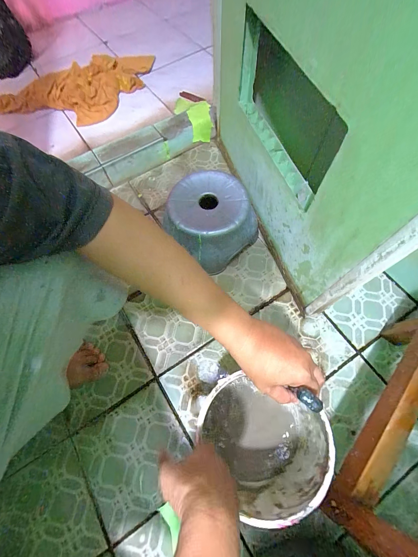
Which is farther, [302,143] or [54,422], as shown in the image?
[302,143]

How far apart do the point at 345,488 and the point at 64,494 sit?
504 millimetres

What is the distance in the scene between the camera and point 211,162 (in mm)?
817

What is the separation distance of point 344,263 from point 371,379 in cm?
31.3

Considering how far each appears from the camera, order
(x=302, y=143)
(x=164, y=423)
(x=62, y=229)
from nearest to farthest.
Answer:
(x=62, y=229), (x=164, y=423), (x=302, y=143)

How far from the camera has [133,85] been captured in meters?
1.05

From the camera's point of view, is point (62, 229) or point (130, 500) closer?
point (62, 229)

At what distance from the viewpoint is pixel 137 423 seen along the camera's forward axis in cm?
51.3

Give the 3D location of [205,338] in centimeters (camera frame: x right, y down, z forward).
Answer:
(-0.8, 14.0, 57.0)

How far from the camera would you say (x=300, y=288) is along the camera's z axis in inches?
21.44

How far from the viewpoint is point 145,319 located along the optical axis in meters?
0.60

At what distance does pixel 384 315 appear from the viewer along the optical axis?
583mm

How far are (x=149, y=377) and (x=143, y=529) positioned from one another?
256 millimetres

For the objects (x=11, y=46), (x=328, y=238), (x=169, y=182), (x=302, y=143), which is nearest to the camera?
(x=328, y=238)

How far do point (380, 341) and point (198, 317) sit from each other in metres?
0.49

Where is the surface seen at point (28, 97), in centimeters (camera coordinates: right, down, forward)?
(-81.8, -81.8, 110.5)

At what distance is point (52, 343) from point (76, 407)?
311 millimetres

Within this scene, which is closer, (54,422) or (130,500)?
(130,500)

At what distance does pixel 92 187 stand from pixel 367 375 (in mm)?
611

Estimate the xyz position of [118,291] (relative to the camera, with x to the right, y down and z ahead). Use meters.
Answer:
(-0.127, 0.018, 0.342)

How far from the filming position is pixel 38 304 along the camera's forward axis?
0.879 feet

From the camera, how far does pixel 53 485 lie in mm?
478

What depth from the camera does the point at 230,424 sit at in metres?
0.44
